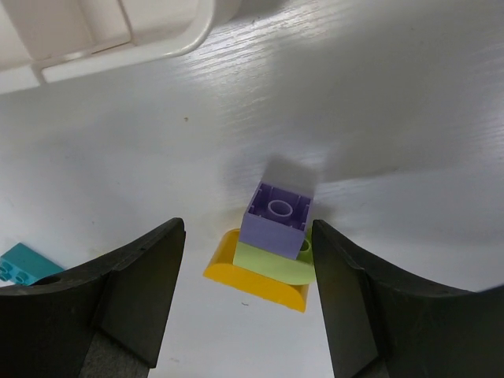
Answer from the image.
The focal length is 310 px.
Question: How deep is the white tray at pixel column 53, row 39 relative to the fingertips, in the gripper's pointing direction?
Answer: Along where the gripper points, the separation between its tips and the white tray is 52 mm.

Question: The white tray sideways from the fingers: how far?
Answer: Laterally, the white tray lies away from the gripper tips by 84 mm left.

